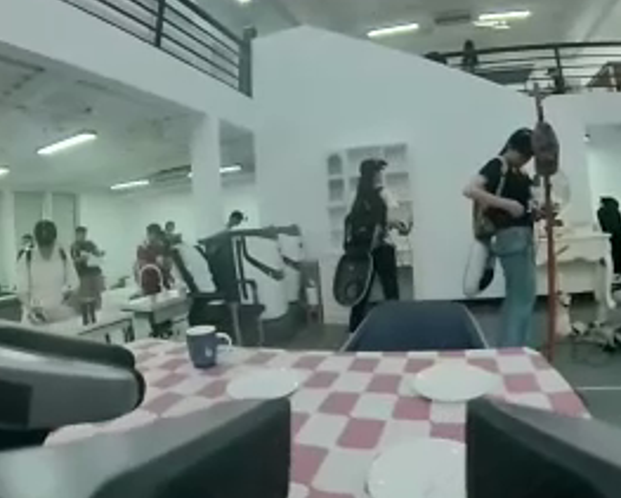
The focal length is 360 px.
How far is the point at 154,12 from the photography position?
3142mm

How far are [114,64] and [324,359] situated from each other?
9.941 ft

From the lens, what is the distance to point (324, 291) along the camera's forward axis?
377.5 centimetres

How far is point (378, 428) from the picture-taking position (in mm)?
532

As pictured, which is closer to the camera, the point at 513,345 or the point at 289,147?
the point at 513,345

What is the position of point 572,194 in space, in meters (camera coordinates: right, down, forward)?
(2.948, -0.599, 3.343)

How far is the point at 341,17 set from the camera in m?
7.444

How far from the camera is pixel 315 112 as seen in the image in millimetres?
4168

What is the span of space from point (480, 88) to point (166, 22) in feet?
11.525

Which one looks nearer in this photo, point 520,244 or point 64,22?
point 520,244

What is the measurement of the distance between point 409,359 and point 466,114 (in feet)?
11.832

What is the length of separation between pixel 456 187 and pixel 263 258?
7.175 ft

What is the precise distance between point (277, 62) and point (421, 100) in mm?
1984

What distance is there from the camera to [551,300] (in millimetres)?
1540

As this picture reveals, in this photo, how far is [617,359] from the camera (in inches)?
72.21

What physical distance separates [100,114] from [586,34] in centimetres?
940.5

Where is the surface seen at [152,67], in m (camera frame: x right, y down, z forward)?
(-1.504, -1.641, 3.005)

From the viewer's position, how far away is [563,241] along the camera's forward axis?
299.0cm

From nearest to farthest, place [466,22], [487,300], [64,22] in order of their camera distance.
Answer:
[64,22]
[487,300]
[466,22]

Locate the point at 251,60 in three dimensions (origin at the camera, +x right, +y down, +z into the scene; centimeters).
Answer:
(-86.5, -255.6, 453.4)

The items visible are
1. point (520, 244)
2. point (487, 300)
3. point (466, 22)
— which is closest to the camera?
point (520, 244)

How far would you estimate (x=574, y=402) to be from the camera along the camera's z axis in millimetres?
468
